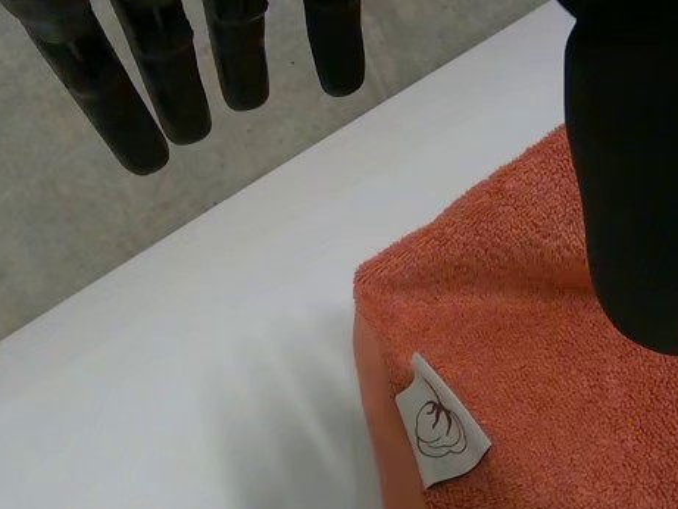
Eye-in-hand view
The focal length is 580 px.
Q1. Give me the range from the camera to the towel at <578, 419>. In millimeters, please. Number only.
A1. 202

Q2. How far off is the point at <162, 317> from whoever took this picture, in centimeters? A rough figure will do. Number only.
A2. 45

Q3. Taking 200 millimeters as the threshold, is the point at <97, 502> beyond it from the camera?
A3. Yes

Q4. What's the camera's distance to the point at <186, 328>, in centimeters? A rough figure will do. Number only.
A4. 41

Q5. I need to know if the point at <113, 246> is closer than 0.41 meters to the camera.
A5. No

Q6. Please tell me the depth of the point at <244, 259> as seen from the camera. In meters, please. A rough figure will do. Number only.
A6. 0.47

